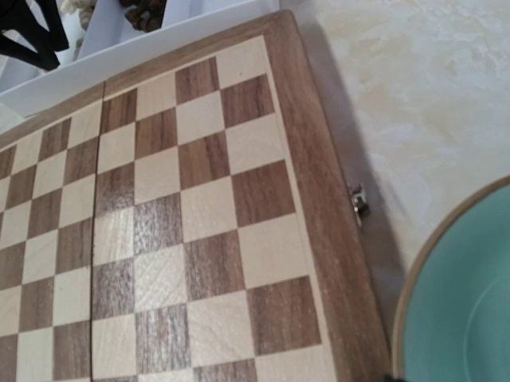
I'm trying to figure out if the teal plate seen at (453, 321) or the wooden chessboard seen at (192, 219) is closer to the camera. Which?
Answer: teal plate
